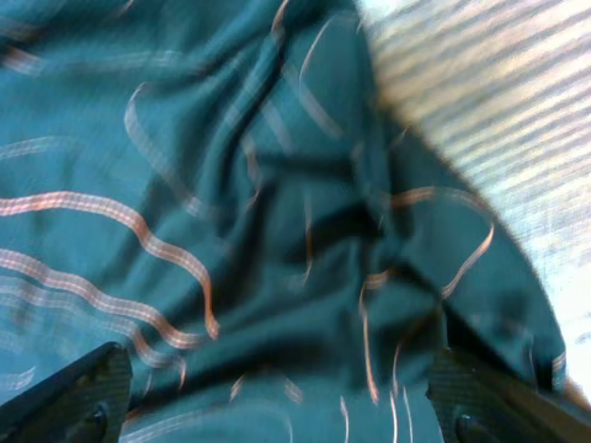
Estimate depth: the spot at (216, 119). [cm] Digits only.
13.2
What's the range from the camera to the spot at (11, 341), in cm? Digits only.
18.6
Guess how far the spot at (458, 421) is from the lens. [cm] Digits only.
8.4
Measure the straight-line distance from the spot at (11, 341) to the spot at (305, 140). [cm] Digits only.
17.3
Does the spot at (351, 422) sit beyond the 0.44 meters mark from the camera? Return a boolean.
False
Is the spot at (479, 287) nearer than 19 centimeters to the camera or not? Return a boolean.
True
